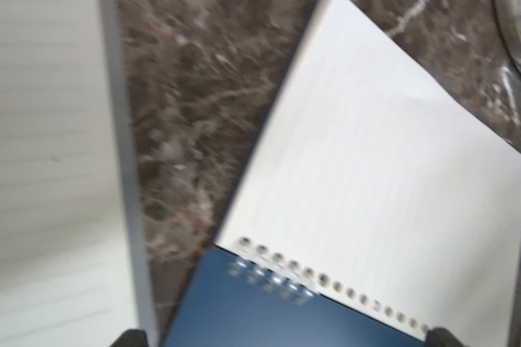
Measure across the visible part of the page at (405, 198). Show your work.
Real size ≈ 15.2 cm
Edges: (355, 308), (452, 98)
Size in pixels = √((452 − 355)² + (308 − 98)²) = 231 px
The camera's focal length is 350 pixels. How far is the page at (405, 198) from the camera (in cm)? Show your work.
Distance from the camera = focal length × real size / size in pixels = 350 × 15.2 / 231 = 23.0 cm
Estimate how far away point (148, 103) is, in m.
0.163
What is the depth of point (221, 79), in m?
0.180
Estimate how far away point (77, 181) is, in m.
0.144
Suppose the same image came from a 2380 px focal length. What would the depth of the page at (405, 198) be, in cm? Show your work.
Distance from the camera = focal length × real size / size in pixels = 2380 × 15.2 / 231 = 156.6 cm
